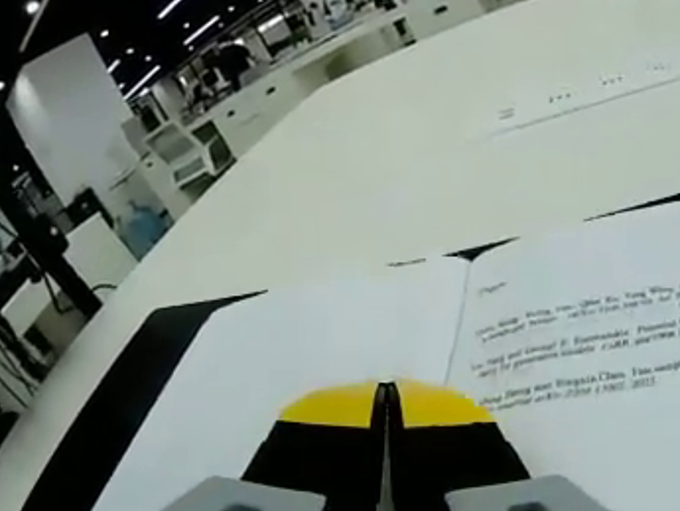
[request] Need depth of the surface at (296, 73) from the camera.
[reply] Roughly 2.321 metres
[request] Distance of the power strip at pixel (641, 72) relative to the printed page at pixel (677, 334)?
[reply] Roughly 0.237 metres
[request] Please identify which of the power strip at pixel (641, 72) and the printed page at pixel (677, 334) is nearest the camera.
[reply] The printed page
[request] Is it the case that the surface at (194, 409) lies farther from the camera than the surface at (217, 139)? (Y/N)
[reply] N
